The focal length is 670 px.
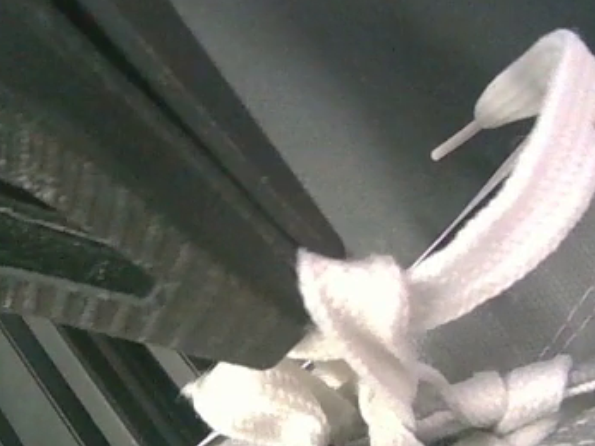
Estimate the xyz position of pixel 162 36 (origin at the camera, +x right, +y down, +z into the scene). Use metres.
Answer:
(-0.013, -0.018, 0.065)

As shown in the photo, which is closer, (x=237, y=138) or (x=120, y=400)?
(x=237, y=138)

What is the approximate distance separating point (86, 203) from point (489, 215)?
0.132 ft

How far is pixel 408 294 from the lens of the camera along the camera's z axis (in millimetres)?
69

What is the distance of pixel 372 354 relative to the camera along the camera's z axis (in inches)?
2.79

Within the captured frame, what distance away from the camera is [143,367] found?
0.193 m

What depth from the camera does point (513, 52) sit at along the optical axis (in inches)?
5.71

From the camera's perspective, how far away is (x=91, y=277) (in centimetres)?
7.4

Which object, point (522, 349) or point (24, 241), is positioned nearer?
point (24, 241)

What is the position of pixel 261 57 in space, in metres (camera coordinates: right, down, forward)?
(-0.009, -0.043, 0.175)

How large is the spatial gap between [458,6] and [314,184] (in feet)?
0.172

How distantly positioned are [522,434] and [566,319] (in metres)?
0.030

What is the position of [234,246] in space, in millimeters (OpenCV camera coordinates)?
(-6, 2, 66)

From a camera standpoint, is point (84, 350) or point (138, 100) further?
point (84, 350)

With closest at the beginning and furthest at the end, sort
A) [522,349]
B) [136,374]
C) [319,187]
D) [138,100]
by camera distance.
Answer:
[138,100]
[522,349]
[319,187]
[136,374]

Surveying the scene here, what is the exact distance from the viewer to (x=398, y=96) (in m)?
0.157

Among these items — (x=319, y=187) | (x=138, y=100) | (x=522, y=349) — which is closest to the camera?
(x=138, y=100)

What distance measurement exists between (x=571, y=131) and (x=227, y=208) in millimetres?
39

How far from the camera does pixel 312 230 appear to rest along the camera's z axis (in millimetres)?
71

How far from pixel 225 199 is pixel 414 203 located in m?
0.096

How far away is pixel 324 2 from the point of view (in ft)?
0.547

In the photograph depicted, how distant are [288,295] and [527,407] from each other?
37 mm

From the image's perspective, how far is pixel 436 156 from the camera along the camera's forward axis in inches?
6.01
